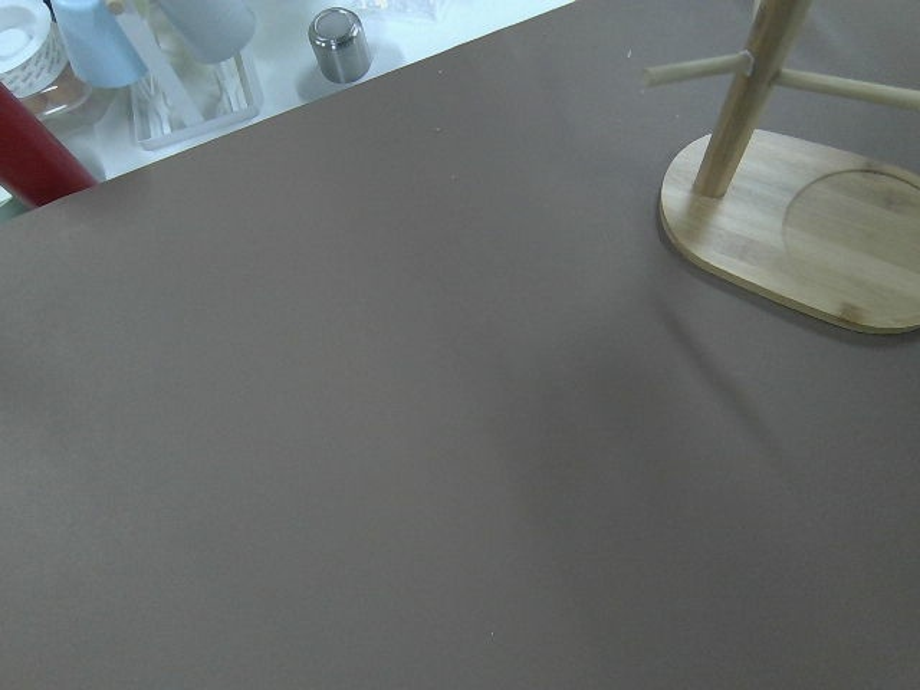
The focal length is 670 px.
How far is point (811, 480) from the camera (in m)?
0.419
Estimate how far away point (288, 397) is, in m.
0.476
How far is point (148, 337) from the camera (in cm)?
50.6
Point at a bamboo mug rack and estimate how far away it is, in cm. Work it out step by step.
Location: (810, 223)
Endpoints: (670, 166), (891, 166)
Apparent size = 891 - 670 = 221 px
True size: about 16.1 cm
Distance = focal length * true size / apparent size = 670 * 16.1 / 221 = 48.8 cm
